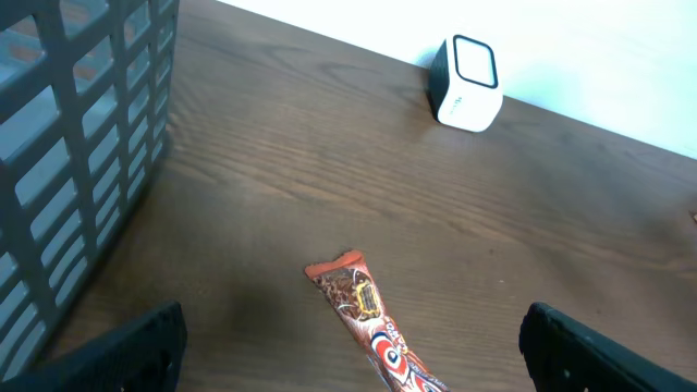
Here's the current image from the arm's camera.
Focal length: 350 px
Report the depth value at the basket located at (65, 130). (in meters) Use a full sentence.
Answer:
From where the picture was taken, the basket located at (65, 130) is about 0.125 m away.
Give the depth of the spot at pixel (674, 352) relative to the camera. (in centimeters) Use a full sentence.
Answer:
From the viewpoint of this photo, the spot at pixel (674, 352) is 38.0 cm away.
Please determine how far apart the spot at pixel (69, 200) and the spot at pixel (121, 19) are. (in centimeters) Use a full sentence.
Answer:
The vector from the spot at pixel (69, 200) to the spot at pixel (121, 19) has a length of 7.7 cm.
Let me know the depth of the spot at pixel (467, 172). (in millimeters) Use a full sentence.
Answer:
The camera is separated from the spot at pixel (467, 172) by 457 mm.
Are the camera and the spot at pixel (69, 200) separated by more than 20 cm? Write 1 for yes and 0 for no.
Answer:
0
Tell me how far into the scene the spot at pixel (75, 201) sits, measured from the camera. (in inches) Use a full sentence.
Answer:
The distance from the camera to the spot at pixel (75, 201) is 6.0 in.
